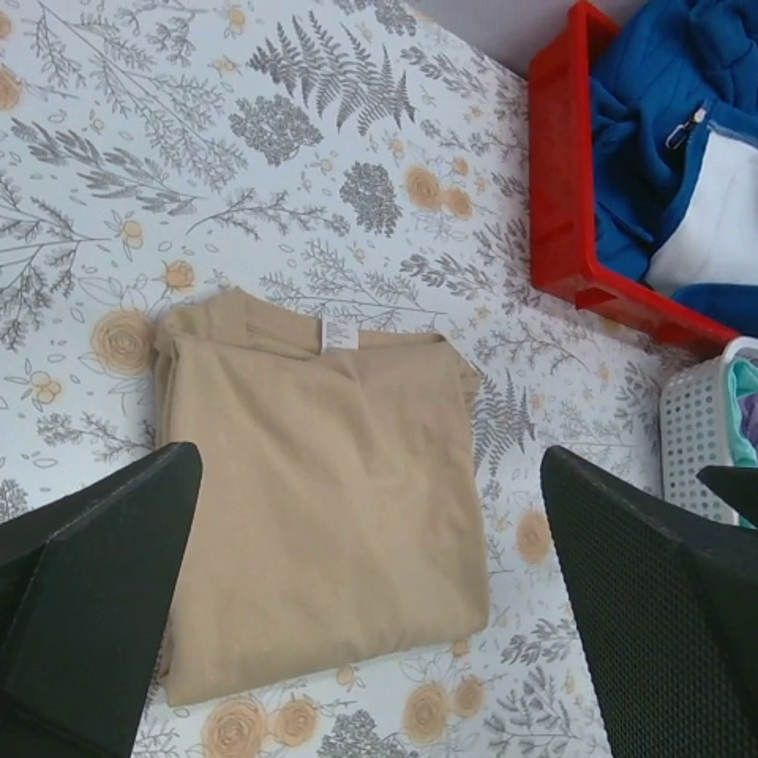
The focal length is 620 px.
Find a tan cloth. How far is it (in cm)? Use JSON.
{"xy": [337, 545], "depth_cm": 38.1}
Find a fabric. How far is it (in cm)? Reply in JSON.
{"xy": [747, 379], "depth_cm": 59.2}
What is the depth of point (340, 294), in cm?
45.8
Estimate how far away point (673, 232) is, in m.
0.599
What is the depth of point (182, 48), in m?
0.417
